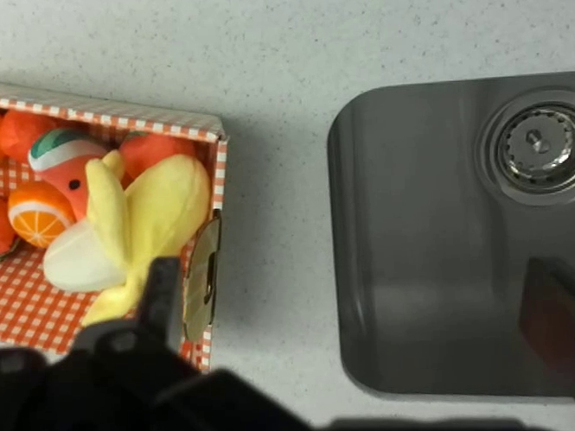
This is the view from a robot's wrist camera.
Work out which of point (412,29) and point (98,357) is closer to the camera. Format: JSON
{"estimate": "point (98,357)"}
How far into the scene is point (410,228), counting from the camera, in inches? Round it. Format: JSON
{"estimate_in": 26}
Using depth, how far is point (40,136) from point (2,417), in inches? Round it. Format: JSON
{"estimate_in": 14}
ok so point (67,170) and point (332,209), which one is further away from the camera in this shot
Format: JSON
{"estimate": "point (332,209)"}
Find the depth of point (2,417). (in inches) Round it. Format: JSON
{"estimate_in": 4}
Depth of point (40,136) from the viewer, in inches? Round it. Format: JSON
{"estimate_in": 16}
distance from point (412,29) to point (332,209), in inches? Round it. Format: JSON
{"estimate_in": 6}
